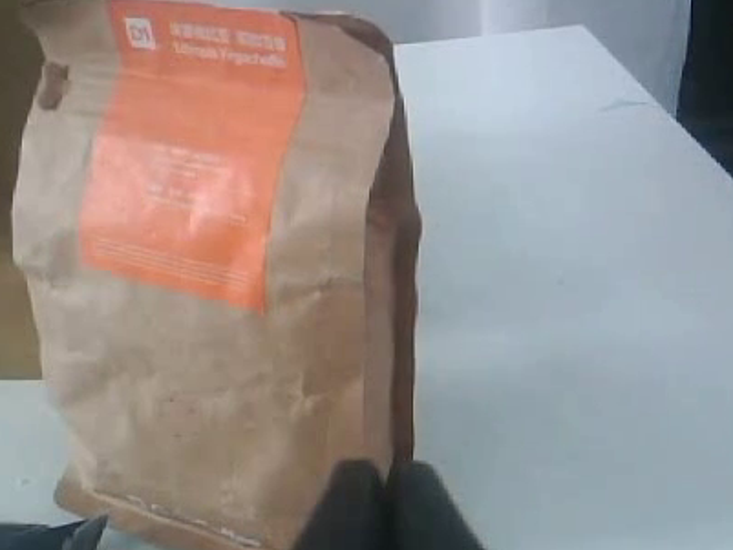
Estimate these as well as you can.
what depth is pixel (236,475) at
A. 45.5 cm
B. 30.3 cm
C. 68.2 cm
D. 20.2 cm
B
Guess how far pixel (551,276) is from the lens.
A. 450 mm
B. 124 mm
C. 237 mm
A
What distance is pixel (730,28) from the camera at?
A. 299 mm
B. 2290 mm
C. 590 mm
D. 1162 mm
B
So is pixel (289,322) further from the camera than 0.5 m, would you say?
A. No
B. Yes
A
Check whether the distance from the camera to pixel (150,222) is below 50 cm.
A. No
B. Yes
B
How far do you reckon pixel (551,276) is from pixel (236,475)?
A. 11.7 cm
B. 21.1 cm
B
